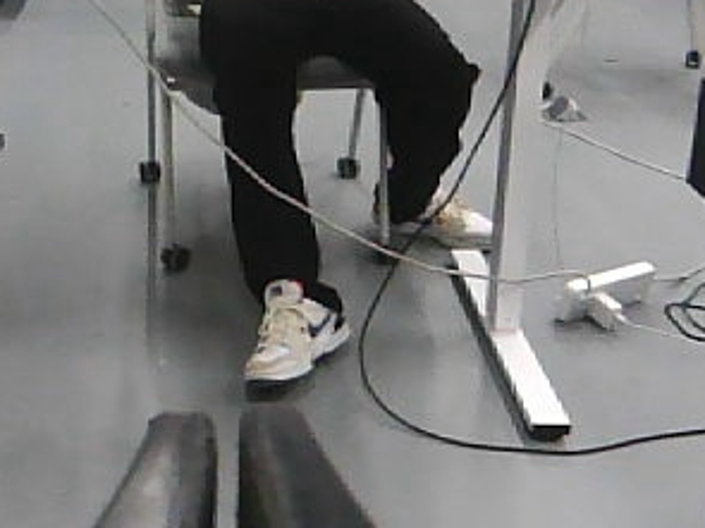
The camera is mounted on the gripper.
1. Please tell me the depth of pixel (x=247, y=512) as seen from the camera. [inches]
Around 4.1 in.
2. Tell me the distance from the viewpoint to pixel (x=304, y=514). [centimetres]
Somewhere near 9.5 cm.
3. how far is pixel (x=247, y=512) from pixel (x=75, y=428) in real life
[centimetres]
Somewhere around 180.9 cm.
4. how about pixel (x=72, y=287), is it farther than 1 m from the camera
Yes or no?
yes
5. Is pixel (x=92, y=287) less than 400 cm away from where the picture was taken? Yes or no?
yes
